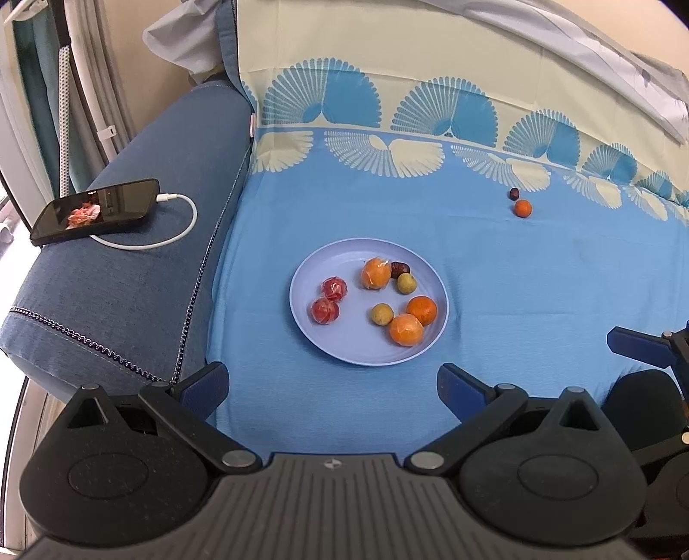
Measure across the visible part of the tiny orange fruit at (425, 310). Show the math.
Real span ≈ 3.7 cm
Opposite edges: (411, 299), (435, 318)
Span in pixels = √((435 − 411)² + (318 − 299)²) = 31 px
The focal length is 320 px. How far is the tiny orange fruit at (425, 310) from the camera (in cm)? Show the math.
Depth = focal length × real span ÷ span in pixels = 320 × 3.7 ÷ 31 = 38.2 cm
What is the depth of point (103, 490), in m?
0.040
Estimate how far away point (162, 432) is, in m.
0.072
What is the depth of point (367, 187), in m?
0.574
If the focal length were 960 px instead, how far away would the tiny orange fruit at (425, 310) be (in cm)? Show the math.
Depth = focal length × real span ÷ span in pixels = 960 × 3.7 ÷ 31 = 114.6 cm
